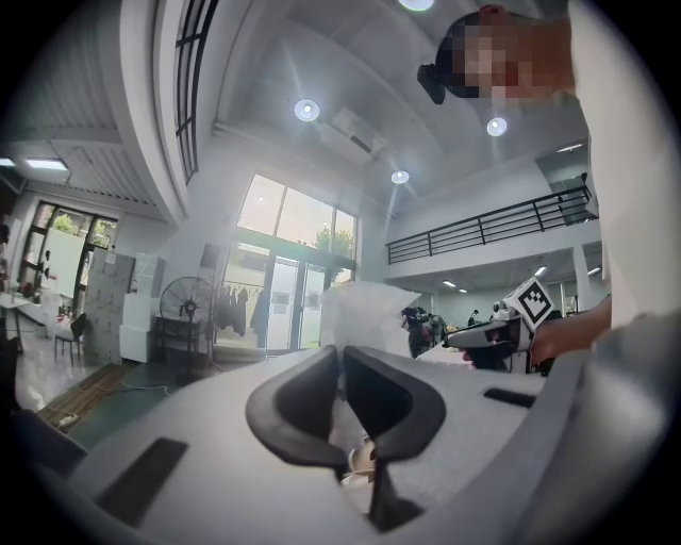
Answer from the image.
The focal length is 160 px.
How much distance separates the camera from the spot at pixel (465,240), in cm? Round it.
354 cm
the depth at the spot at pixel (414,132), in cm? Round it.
318 cm
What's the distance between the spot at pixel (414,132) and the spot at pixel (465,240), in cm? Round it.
313 cm
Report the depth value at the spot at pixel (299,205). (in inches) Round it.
164 in
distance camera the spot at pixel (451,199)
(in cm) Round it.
402 cm
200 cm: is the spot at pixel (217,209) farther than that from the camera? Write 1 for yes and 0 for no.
1
